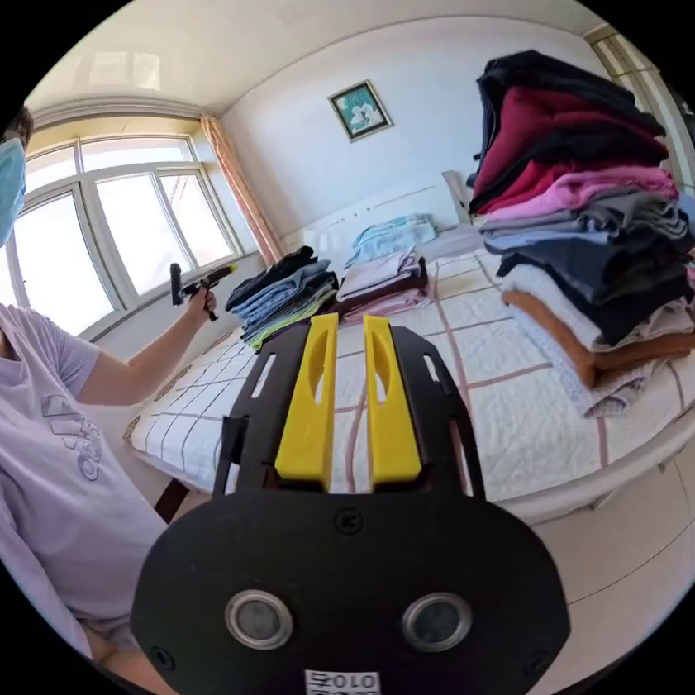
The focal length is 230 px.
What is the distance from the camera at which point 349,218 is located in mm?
2123

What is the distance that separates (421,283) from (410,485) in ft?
2.02

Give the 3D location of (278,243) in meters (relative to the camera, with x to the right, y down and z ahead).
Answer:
(-0.742, -1.114, 2.290)

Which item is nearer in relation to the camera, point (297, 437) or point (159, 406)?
point (297, 437)

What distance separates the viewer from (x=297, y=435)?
6.8 centimetres

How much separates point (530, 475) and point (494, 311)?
0.37 meters

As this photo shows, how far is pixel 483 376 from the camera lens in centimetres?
32.5

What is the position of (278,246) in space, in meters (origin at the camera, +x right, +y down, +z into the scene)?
(-0.741, -1.076, 2.295)

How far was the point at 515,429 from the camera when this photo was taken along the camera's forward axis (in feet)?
0.77

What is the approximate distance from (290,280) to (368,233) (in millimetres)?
1526

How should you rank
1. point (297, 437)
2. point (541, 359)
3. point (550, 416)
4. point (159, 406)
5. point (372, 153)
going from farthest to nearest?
point (372, 153) > point (159, 406) > point (541, 359) > point (550, 416) > point (297, 437)

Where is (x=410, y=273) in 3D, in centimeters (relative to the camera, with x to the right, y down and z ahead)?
(17.0, -20.3, 59.9)

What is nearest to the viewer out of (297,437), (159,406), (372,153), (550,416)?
(297,437)

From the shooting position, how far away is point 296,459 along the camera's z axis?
6.2 centimetres

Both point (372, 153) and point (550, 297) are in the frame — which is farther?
point (372, 153)

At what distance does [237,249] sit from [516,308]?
101.50 inches

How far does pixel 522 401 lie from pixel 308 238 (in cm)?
250.1

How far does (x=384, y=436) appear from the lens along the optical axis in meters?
0.07

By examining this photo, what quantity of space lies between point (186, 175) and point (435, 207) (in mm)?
2702

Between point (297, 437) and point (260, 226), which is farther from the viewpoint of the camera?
point (260, 226)

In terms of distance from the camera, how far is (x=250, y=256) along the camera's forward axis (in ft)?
7.04

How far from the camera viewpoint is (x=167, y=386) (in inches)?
44.03

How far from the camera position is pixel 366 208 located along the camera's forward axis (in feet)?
6.70
